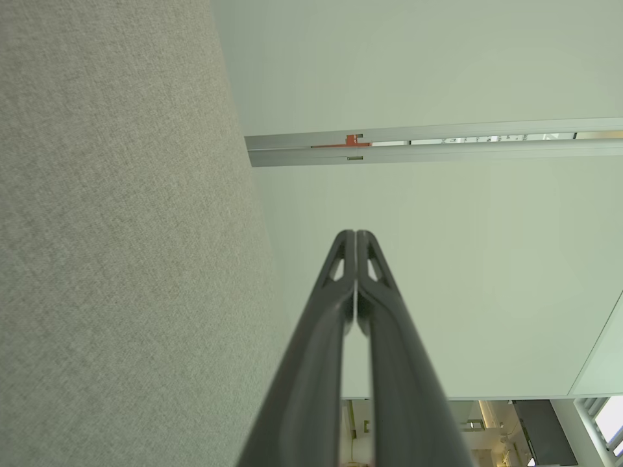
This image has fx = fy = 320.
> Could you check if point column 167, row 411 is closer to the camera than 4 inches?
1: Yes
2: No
2: No
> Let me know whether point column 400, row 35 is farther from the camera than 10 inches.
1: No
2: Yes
2: Yes
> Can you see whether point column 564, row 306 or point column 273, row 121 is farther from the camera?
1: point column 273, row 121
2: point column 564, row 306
2: point column 564, row 306
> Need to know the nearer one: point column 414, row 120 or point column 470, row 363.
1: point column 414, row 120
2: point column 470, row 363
1: point column 414, row 120
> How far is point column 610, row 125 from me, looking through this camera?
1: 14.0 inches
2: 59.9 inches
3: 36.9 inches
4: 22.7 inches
4: 22.7 inches
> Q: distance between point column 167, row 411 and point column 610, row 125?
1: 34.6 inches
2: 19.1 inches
1: 34.6 inches
